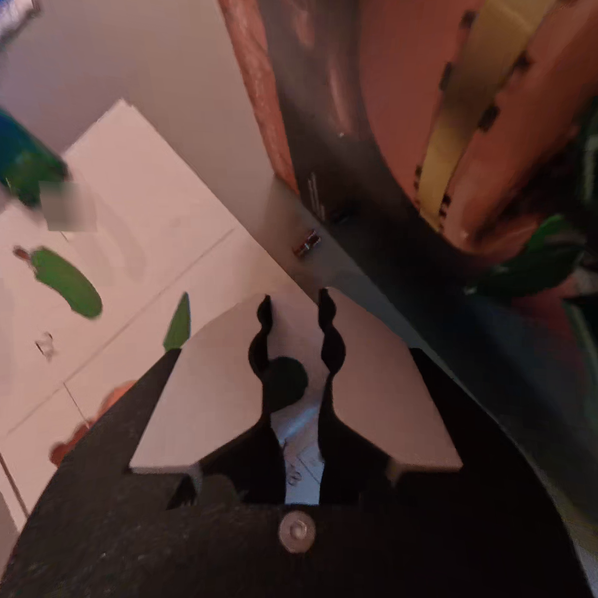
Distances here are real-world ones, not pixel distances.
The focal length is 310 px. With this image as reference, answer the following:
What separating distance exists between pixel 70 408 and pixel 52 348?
0.033 metres

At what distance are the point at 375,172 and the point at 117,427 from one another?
3.30 inches

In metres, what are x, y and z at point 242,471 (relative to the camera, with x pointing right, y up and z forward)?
(-0.013, -0.041, 0.069)

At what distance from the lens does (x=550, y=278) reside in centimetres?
4.9

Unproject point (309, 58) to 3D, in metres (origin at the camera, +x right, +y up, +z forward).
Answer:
(0.002, 0.048, 0.066)

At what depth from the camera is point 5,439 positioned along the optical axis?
0.151 meters

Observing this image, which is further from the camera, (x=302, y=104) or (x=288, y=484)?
(x=288, y=484)

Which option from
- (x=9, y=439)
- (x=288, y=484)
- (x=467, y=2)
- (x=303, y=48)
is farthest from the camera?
(x=9, y=439)

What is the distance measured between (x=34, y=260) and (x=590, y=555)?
29.0 centimetres

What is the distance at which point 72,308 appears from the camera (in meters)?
0.160

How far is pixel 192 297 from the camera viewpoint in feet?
0.502

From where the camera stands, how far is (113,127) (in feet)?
0.584

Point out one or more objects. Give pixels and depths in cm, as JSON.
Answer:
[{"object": "open instruction booklet", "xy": [155, 206], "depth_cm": 16.6}]

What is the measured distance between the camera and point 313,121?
3.31 inches

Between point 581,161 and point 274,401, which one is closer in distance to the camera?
point 581,161

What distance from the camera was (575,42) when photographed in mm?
29

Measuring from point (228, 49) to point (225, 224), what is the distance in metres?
0.101

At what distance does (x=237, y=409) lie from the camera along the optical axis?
72mm
